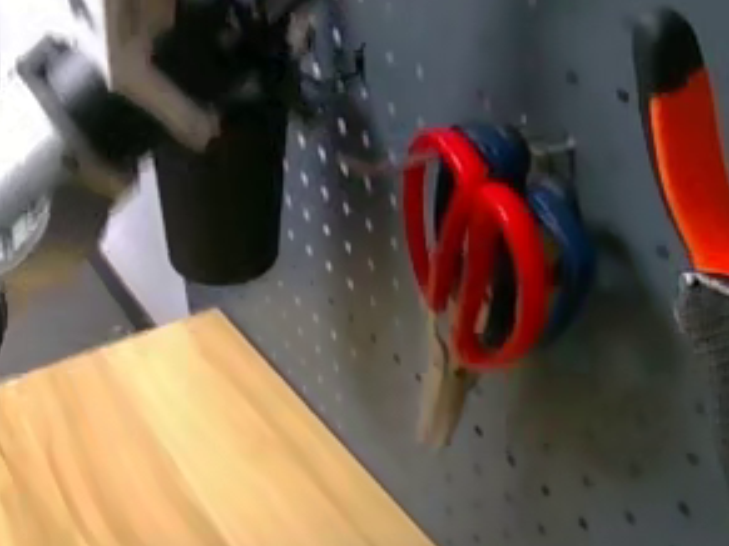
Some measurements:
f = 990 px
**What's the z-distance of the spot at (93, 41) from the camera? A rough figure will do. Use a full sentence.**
The image puts the spot at (93, 41) at a depth of 30cm.

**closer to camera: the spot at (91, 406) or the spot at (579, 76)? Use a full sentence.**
Between the spot at (91, 406) and the spot at (579, 76), the lens is nearest to the spot at (579, 76).

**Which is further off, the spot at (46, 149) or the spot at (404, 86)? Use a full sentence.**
For the spot at (46, 149) versus the spot at (404, 86), the deeper object is the spot at (404, 86).

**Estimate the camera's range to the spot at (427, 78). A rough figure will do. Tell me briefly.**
The depth of the spot at (427, 78) is 43cm.

